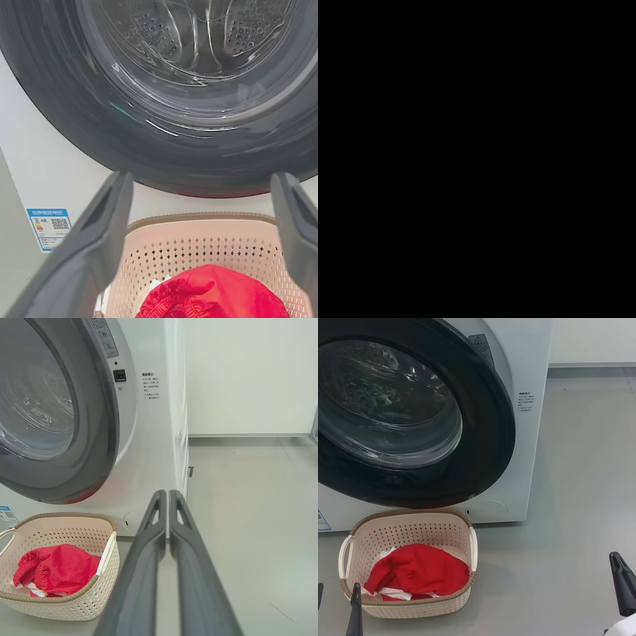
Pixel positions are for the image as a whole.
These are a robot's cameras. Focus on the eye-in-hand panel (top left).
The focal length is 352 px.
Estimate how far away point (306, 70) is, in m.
0.43
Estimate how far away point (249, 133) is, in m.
0.45
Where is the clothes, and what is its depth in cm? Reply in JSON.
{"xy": [216, 313], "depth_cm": 43.4}
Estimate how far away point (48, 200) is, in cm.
53.8
